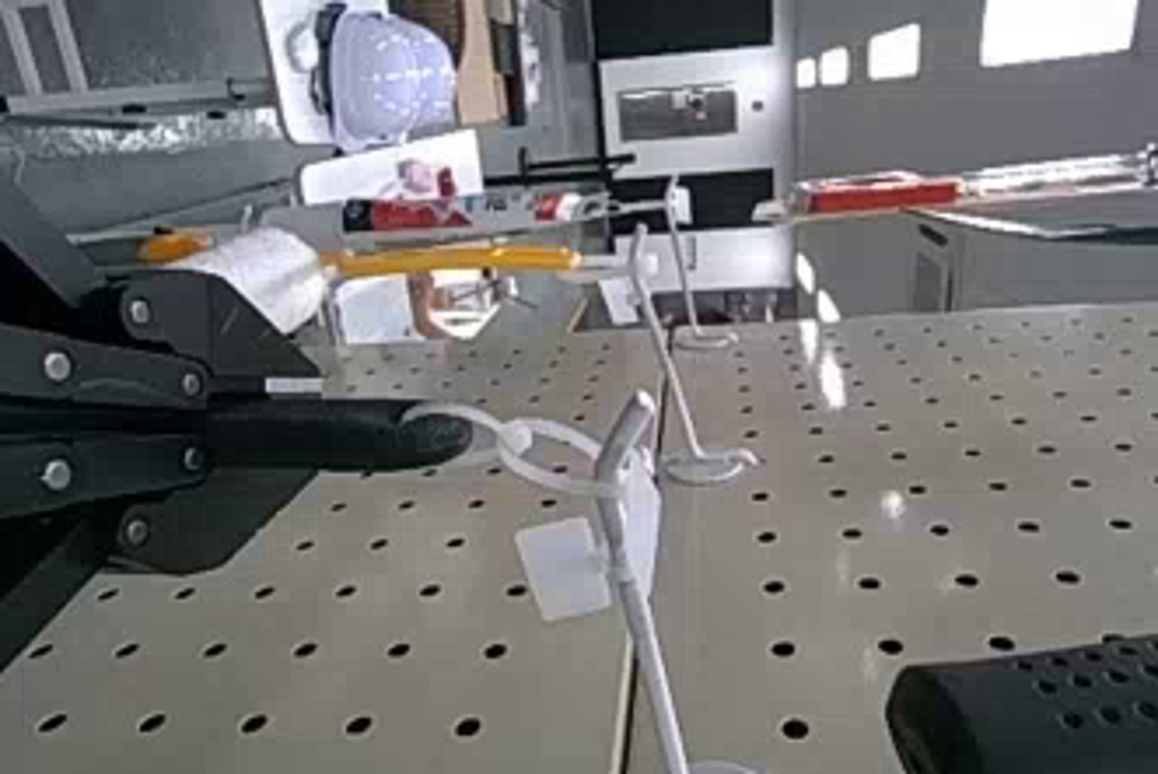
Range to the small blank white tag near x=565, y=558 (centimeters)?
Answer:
13.1 centimeters
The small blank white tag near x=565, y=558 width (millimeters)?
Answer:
14 millimeters
